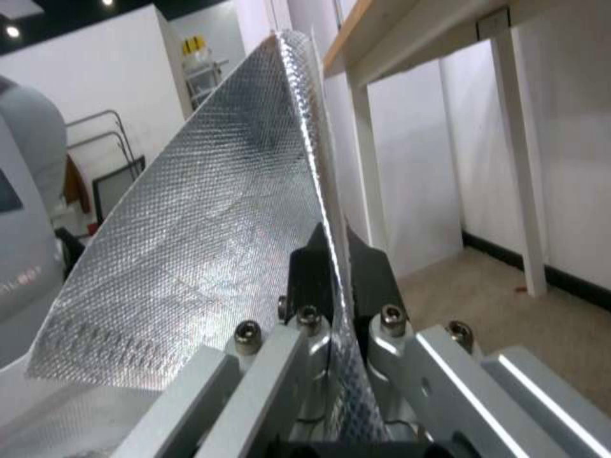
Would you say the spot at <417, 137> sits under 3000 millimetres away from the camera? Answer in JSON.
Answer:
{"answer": true}
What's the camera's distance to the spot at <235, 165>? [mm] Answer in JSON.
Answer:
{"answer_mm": 165}
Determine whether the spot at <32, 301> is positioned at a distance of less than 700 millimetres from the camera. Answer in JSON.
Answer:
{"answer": true}
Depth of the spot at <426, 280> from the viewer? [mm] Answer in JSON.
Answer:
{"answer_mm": 1373}
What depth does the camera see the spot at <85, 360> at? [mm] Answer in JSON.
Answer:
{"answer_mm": 154}
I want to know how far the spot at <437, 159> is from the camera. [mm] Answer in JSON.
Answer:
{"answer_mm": 1412}
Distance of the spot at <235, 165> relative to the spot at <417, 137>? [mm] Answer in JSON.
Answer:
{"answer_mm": 1359}
